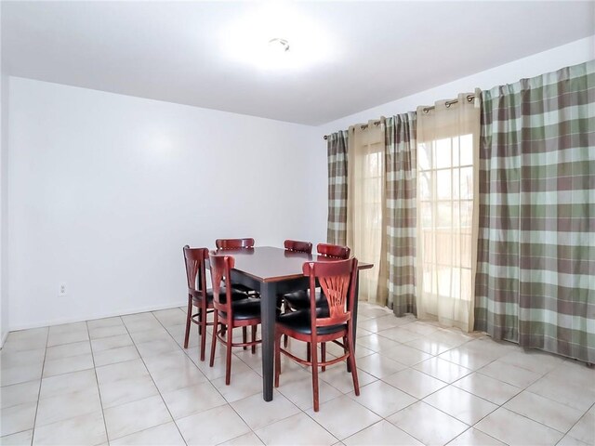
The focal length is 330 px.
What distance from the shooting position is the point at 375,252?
13.6 ft

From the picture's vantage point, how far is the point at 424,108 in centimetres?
346

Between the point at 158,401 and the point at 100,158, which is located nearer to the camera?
the point at 158,401

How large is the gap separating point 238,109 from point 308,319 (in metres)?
3.06

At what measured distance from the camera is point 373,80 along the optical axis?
3.29 m

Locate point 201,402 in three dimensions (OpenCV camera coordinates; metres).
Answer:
(-0.58, 1.09, 2.00)

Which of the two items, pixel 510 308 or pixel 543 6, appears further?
pixel 510 308

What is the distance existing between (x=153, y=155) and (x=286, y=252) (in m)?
2.02

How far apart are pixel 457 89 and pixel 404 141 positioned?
70 cm

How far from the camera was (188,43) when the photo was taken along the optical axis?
99.6 inches

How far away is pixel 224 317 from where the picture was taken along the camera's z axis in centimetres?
232

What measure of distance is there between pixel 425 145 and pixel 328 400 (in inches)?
105

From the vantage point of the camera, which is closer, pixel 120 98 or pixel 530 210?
pixel 530 210

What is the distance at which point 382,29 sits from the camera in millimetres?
2367

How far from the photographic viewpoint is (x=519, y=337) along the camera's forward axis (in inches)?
108

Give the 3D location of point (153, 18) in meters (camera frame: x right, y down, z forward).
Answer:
(-0.96, -1.37, 2.21)

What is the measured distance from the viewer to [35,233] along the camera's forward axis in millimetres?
3297

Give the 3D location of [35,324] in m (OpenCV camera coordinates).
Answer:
(-2.61, 1.01, 3.29)

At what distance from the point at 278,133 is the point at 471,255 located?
3.04 m

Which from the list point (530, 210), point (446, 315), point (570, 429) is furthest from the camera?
point (446, 315)

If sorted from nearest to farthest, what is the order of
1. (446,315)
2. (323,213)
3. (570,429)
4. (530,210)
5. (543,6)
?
(570,429), (543,6), (530,210), (446,315), (323,213)

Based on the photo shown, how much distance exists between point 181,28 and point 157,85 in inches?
48.9

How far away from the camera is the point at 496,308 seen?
9.51 ft
